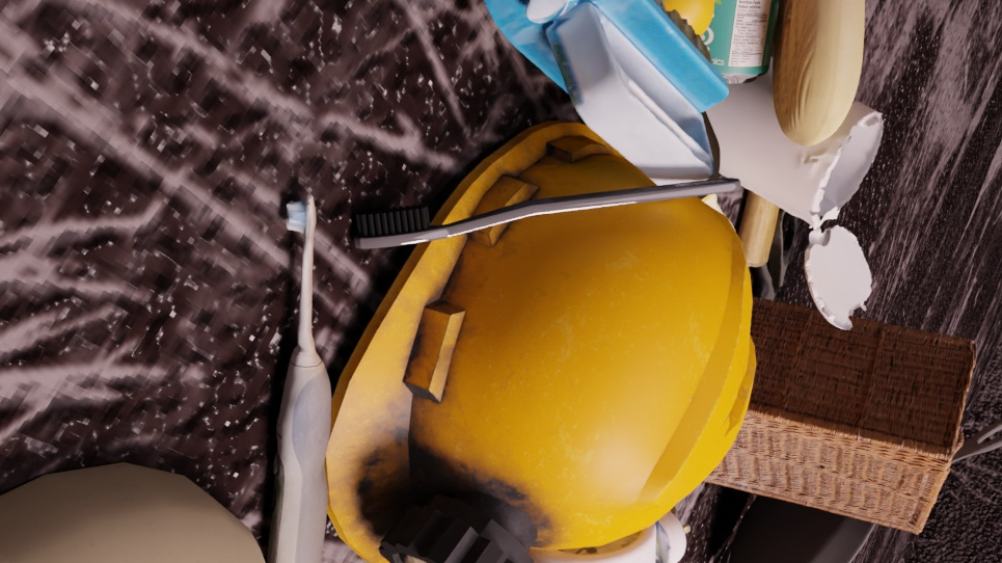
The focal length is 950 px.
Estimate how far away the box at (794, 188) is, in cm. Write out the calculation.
Opposite edges: (730, 86), (871, 286)
Actual size ≈ 15.5 cm
Apparent size = sqrt((871 - 730)^2 + (286 - 86)^2) = 245 px
Depth = focal length * actual size / apparent size = 950 * 15.5 / 245 = 60.1 cm
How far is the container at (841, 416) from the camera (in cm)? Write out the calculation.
Opposite edges: (753, 388), (962, 440)
Actual size ≈ 16.4 cm
Apparent size = sqrt((962 - 753)^2 + (440 - 388)^2) = 215 px
Depth = focal length * actual size / apparent size = 950 * 16.4 / 215 = 72.5 cm
